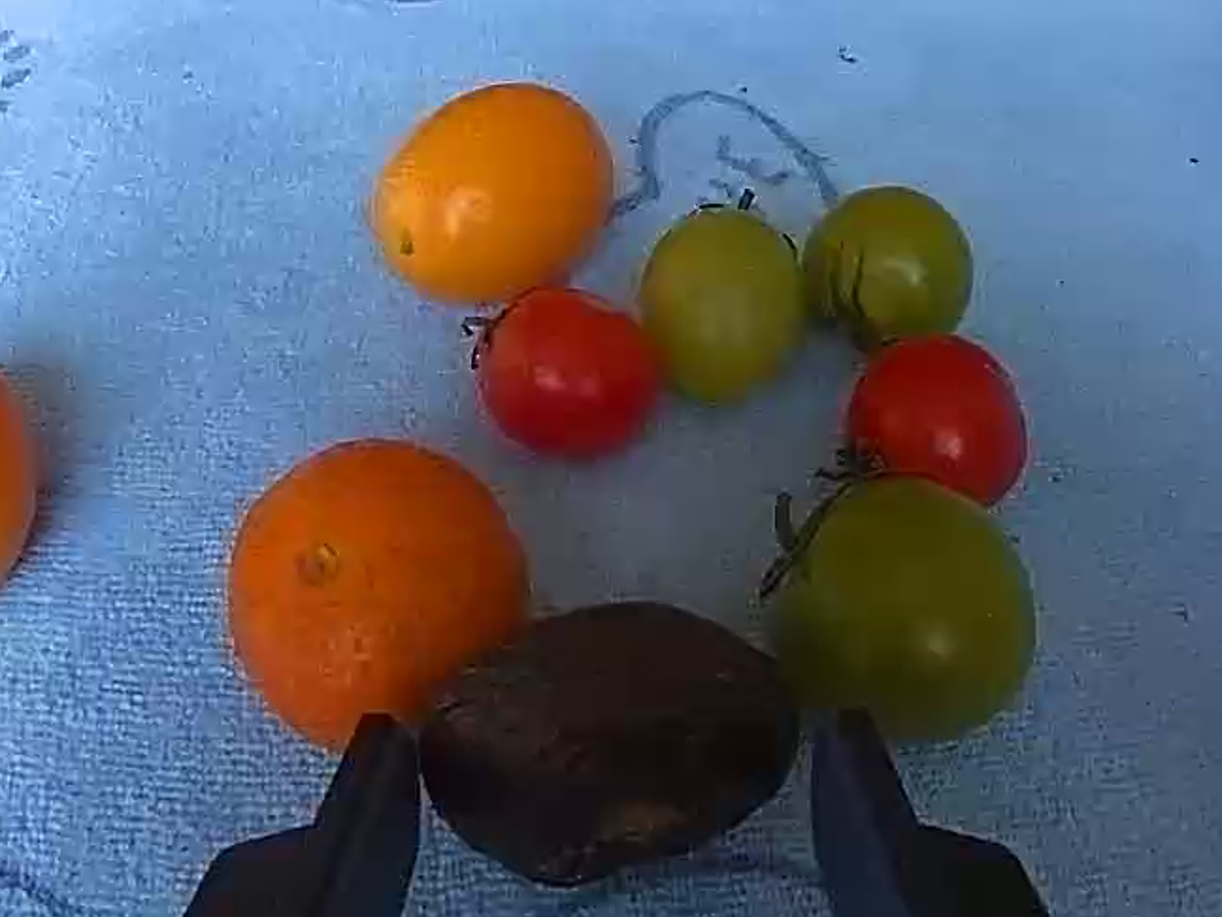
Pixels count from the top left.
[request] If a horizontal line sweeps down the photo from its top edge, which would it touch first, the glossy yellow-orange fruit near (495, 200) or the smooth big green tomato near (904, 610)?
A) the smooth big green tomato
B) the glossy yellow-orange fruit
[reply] B
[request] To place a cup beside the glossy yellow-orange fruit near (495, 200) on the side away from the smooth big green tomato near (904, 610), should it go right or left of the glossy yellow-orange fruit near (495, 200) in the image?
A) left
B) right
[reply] A
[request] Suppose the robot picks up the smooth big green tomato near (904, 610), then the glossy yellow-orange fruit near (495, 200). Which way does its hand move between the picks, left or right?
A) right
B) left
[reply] B
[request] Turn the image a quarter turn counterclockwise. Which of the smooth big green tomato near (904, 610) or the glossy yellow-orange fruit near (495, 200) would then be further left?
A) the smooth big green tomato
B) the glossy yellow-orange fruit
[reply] B
